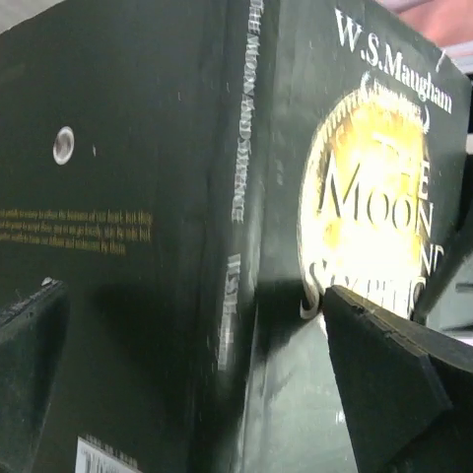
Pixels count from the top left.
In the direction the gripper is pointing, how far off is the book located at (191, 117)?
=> Around 2.5 centimeters to go.
